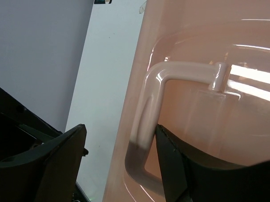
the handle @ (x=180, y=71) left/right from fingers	right: 4.7cm
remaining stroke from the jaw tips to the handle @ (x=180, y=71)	2.7cm
